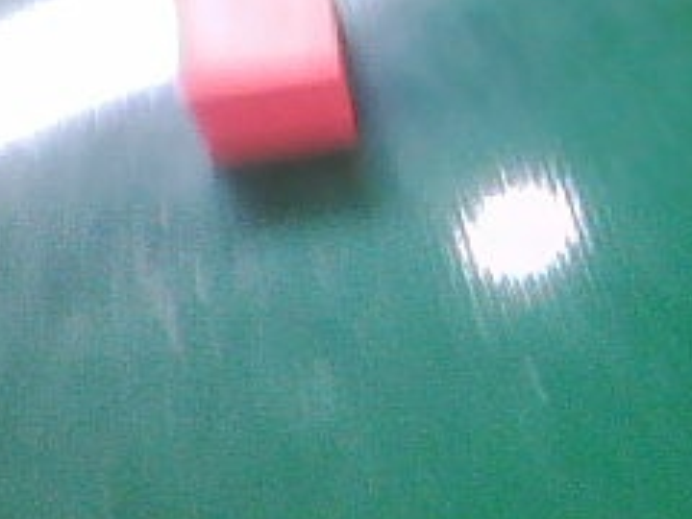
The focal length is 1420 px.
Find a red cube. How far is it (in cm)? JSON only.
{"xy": [263, 59], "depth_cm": 31.8}
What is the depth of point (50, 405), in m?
0.322
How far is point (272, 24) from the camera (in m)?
0.320
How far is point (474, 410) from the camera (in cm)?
31.9
